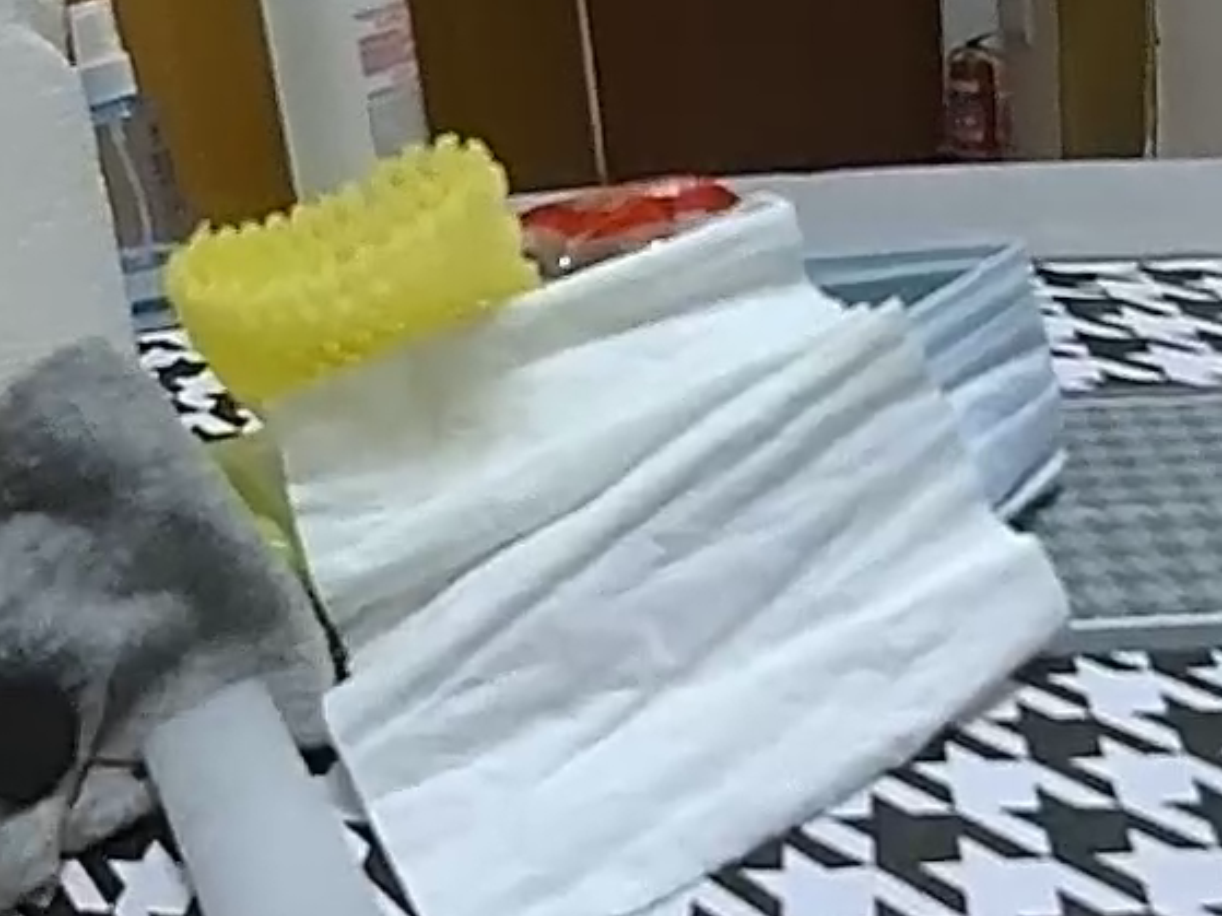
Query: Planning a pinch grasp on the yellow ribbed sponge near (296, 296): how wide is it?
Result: Approximately 32 mm
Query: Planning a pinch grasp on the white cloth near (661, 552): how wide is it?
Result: Approximately 114 mm
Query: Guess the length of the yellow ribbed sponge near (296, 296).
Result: Approximately 63 mm
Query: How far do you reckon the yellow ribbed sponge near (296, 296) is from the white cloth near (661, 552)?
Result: Approximately 81 mm
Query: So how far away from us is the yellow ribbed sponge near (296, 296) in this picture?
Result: Approximately 232 mm
